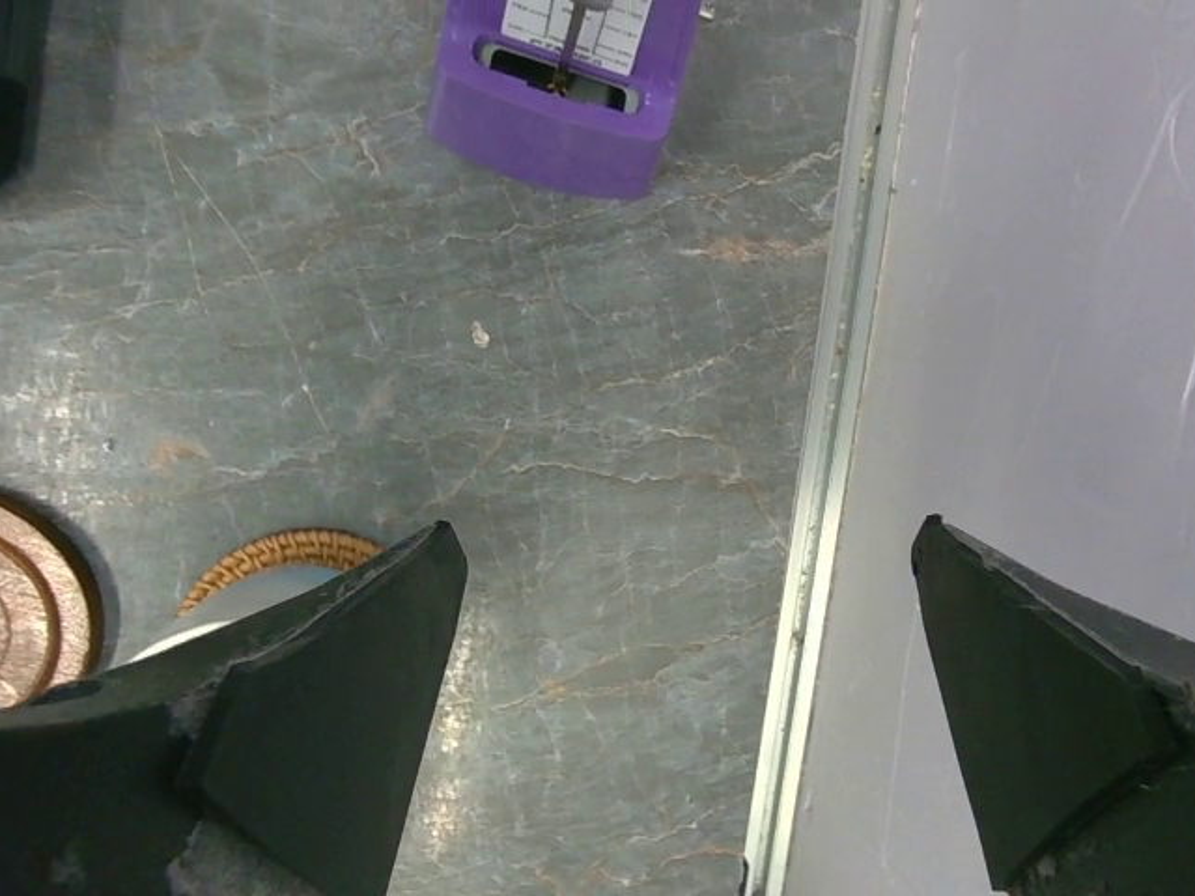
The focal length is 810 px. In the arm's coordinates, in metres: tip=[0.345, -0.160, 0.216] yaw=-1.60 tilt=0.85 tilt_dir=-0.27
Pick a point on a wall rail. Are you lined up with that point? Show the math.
Wall rail: at (824, 486)
Spot straight below the gripper: (564, 456)
Offset right in the picture ≈ 0.122 m
Offset up in the picture ≈ -0.016 m
Picture right, in the arm's axes = (cos(yaw), sin(yaw)) = (cos(-1.60), sin(-1.60)) = (-0.029, -1.000)
Picture up, in the arm's axes = (-sin(yaw), cos(yaw)) = (1.000, -0.029)
Move = offset right × picture right + offset up × picture up = 0.122 × (-0.029, -1.000) + (-0.016) × (1.000, -0.029) = (-0.020, -0.122) m
Target = tip + move = (0.345, -0.160) + (-0.020, -0.122) = (0.325, -0.282) m
Length of the move = √((-0.020)² + (-0.122)²) = 0.124 m
Lined up (within 0.02 m)? 0.124 ≥ 0.02, so no
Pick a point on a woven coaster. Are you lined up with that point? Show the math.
Woven coaster: at (282, 555)
Spot straight below the gripper: (564, 456)
Offset right in the picture ≈ -0.112 m
Offset up in the picture ≈ -0.037 m
Picture right, in the arm's axes = (cos(yaw), sin(yaw)) = (cos(-1.60), sin(-1.60)) = (-0.029, -1.000)
Picture up, in the arm's axes = (-sin(yaw), cos(yaw)) = (1.000, -0.029)
Move = offset right × picture right + offset up × picture up = -0.112 × (-0.029, -1.000) + (-0.037) × (1.000, -0.029) = (-0.034, 0.113) m
Target = tip + move = (0.345, -0.160) + (-0.034, 0.113) = (0.311, -0.047) m
Length of the move = √((-0.034)² + 0.113²) = 0.118 m
Lined up (within 0.02 m)? 0.118 ≥ 0.02, so no
